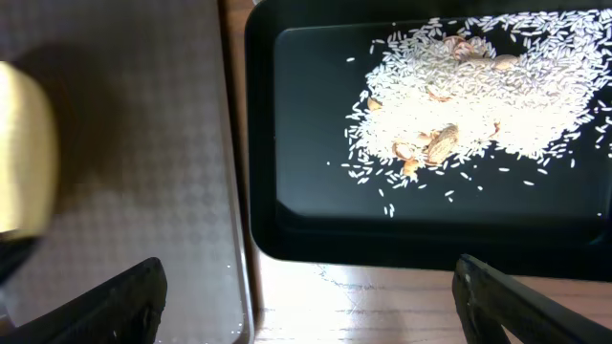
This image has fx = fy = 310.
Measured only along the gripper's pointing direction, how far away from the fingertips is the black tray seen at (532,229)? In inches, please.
4.8 in.

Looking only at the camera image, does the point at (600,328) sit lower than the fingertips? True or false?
True.

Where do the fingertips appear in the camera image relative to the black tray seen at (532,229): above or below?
Below.

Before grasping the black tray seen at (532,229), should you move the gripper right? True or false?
True.

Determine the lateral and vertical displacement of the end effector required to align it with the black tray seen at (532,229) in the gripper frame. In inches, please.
Right: 6.8 in; down: 2.6 in.

